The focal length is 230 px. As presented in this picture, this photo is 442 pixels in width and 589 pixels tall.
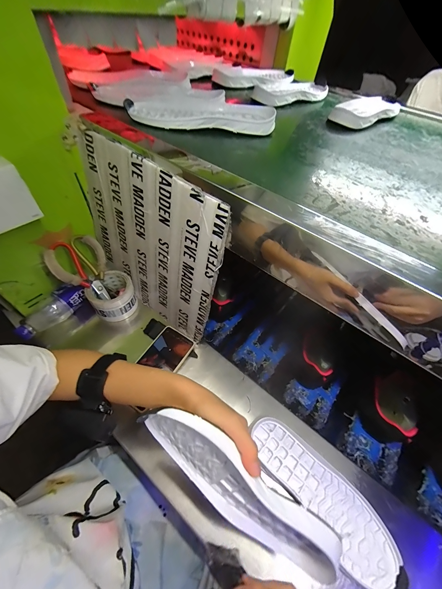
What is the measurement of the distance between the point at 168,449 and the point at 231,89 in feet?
2.732

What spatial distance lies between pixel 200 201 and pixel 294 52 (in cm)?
85.0

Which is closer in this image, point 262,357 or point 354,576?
point 354,576

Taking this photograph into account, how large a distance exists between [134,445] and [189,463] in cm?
25.5

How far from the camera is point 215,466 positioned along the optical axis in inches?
11.04

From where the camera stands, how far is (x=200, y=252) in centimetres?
36.8

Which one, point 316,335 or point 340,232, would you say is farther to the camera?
point 316,335

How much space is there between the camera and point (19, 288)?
491 millimetres

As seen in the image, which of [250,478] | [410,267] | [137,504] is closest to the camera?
[410,267]

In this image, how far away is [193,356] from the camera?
509mm

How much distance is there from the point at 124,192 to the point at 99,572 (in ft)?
1.775

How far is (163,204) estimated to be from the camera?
0.369m

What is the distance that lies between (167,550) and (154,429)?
314 millimetres

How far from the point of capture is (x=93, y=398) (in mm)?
310

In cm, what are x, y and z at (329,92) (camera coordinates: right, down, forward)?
(31.8, -59.2, 68.3)

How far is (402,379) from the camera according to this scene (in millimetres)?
436

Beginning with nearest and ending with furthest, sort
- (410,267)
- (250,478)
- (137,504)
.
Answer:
(410,267)
(250,478)
(137,504)

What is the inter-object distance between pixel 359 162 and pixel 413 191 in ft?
0.326

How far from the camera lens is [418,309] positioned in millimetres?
446

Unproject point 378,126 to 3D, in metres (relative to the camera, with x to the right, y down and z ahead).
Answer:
(0.367, -0.391, 0.544)

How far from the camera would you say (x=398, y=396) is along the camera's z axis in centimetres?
43.5

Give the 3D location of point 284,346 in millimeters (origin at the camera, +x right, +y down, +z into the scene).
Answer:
(159, 130, 585)

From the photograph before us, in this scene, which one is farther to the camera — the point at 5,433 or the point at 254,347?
the point at 254,347
